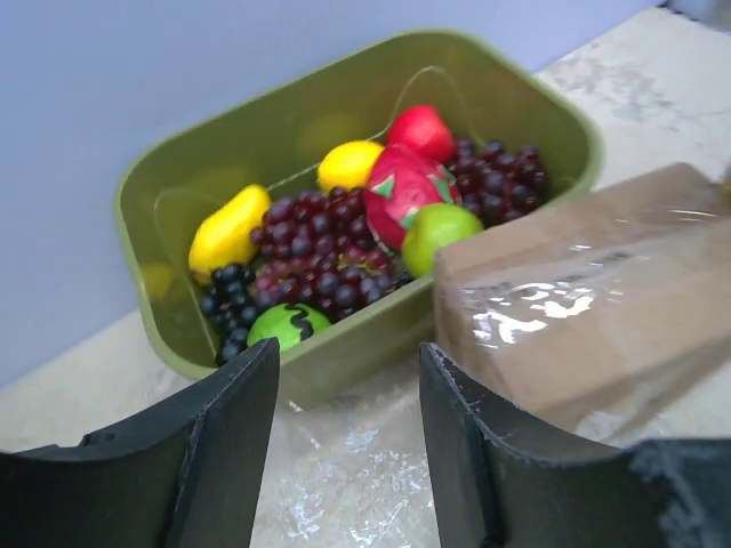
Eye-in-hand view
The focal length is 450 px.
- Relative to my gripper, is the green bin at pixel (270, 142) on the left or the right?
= left
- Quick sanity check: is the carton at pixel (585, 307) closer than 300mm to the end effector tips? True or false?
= true
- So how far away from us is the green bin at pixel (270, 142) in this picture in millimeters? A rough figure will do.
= 480
